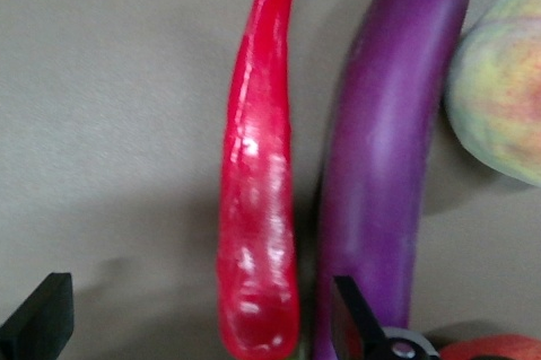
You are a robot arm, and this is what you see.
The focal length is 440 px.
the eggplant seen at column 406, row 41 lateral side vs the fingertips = right
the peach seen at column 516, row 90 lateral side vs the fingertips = right
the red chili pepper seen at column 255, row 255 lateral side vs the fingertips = right
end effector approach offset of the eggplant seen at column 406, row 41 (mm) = 7
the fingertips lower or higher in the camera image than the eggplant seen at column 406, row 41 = lower
